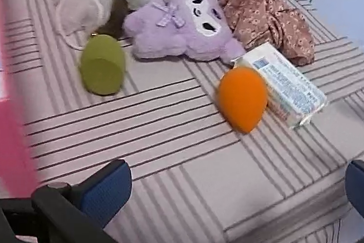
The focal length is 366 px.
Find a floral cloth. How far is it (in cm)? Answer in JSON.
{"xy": [274, 22], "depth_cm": 36.1}
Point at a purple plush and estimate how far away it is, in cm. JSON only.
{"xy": [182, 27], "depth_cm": 33.2}
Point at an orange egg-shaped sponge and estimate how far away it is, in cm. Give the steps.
Position in the image: (243, 95)
Edges: (229, 123), (255, 71)
Span in pixels = √((255 - 229)² + (123 - 71)²) = 58 px
Actual span ≈ 4.7 cm
Depth = focal length × actual span / span in pixels = 366 × 4.7 / 58 = 29.7 cm
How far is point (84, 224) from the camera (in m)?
0.075
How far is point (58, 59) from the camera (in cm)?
30.8
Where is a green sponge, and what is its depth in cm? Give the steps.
Position in the image: (103, 66)
Edges: (102, 34), (102, 96)
Span in pixels = 96 - 34 = 62 px
Actual span ≈ 5.1 cm
Depth = focal length × actual span / span in pixels = 366 × 5.1 / 62 = 30.1 cm
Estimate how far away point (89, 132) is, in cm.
26.3
